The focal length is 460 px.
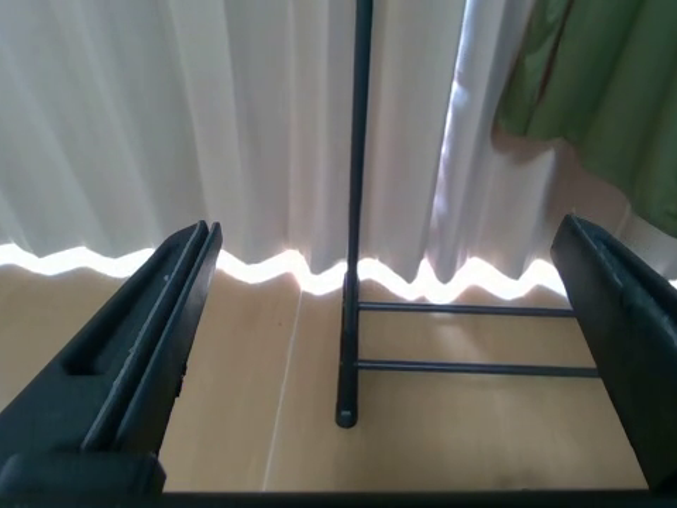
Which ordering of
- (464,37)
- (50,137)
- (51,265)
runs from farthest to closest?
(51,265) > (50,137) > (464,37)

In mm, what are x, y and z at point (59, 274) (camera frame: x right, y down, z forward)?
(-716, 52, 1215)

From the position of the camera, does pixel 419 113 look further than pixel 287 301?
No

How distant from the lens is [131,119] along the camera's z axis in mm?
914

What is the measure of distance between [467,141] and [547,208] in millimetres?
267

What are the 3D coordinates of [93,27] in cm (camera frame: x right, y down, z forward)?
(-41.5, -38.5, 80.0)

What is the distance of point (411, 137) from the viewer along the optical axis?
36.09 inches

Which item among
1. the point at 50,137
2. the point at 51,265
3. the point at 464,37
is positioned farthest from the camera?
the point at 51,265

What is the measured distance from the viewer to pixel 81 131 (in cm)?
95.7

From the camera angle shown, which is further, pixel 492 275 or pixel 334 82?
pixel 492 275

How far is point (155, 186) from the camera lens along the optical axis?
1024 millimetres

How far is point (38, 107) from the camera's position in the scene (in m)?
0.927

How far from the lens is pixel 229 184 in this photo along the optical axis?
1019 millimetres

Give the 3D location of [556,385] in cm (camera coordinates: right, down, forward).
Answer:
(44.6, 27.0, 93.7)

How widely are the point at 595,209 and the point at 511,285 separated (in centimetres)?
26.2

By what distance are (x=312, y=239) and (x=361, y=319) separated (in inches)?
8.62

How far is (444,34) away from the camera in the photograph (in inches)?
30.46

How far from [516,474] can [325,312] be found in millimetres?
517

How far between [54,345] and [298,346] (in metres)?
0.542

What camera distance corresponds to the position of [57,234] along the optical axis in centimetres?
116.9

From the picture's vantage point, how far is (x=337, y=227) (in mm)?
1069

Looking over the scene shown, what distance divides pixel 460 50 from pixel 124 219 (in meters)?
0.825
